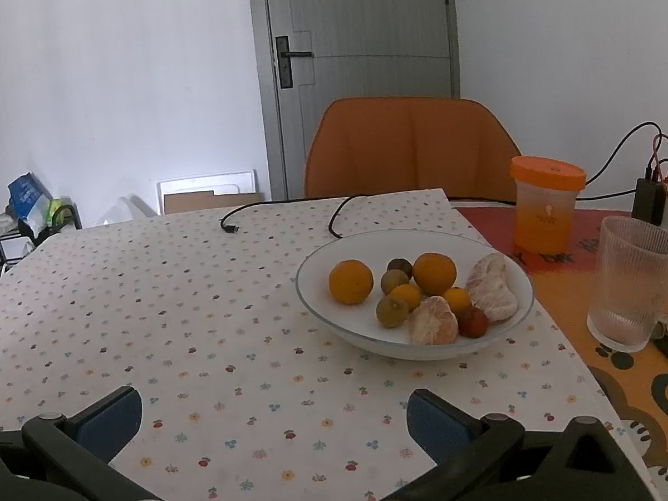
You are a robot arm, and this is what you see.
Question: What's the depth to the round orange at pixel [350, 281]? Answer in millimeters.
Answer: The round orange at pixel [350, 281] sits about 359 mm away.

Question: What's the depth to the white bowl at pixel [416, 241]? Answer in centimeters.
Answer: It's about 41.8 cm away.

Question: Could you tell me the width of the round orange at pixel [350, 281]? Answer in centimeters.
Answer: About 4.0 cm, judging by the image.

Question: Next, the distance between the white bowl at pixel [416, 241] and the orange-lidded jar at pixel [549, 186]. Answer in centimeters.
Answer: Approximately 18.4 cm.

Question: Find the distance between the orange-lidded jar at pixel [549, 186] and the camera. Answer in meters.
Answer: I'd estimate 0.394 m.

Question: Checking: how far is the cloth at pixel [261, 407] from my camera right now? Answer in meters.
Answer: It's 0.281 m away.

